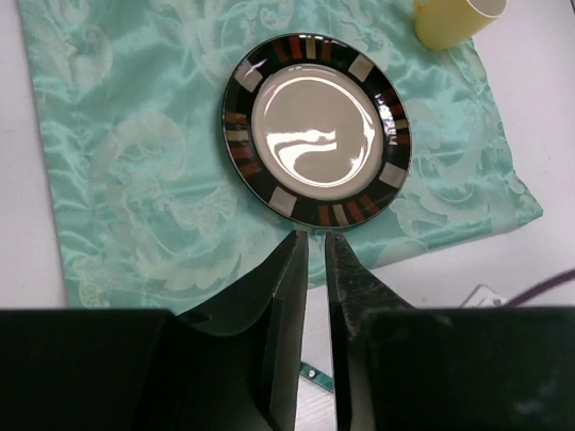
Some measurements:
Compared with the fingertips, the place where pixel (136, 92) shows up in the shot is higher.
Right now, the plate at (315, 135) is 0.331 m from the gripper tips.
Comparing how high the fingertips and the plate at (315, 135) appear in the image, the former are lower.
